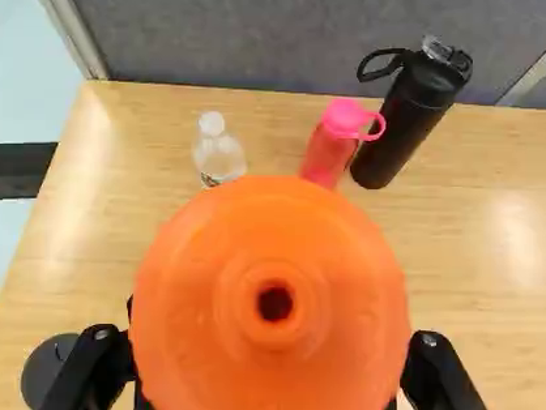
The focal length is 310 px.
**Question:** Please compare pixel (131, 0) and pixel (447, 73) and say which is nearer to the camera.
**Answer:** pixel (447, 73)

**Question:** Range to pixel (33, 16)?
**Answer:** about 1693 mm

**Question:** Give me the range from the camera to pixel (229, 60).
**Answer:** about 590 mm

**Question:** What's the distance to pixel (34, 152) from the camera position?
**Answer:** about 1323 mm

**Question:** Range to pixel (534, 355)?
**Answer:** about 457 mm

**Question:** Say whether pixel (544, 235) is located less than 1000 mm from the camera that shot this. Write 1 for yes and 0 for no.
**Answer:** 1

